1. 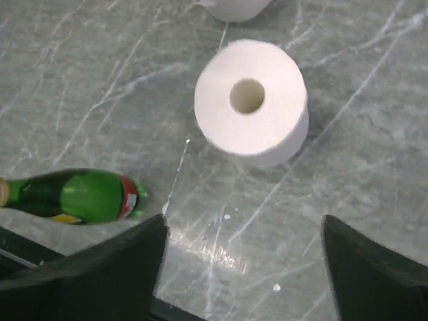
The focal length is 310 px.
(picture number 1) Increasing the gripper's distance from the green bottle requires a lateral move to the right.
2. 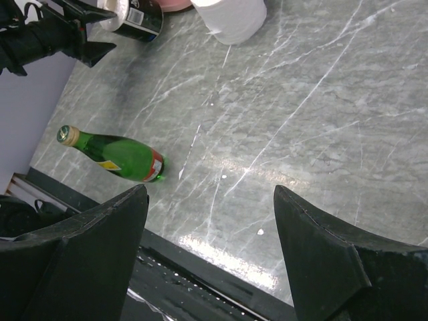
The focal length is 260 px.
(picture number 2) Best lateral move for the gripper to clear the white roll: left.
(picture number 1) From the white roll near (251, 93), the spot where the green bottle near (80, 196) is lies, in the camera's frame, 181 mm left, 102 mm down and 20 mm forward.
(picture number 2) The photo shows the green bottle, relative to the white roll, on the left.
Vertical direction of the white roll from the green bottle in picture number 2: up
